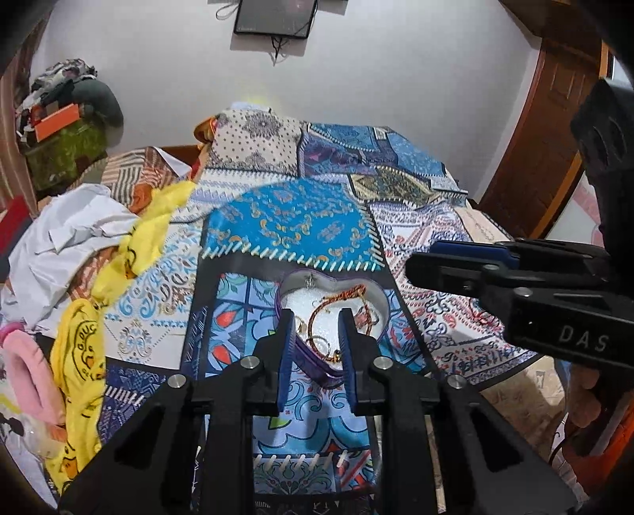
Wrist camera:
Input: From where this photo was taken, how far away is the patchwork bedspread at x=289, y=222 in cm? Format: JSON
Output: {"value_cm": 31.2}
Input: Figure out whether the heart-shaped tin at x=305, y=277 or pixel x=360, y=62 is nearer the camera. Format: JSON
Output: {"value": "heart-shaped tin at x=305, y=277"}
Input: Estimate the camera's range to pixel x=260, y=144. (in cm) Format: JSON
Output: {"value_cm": 52.3}
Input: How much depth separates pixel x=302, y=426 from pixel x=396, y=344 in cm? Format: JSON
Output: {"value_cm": 6.7}
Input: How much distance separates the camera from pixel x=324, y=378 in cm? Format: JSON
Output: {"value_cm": 16.6}
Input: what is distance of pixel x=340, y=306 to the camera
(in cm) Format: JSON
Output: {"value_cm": 21.2}
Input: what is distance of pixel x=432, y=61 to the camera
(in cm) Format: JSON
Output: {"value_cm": 108.2}
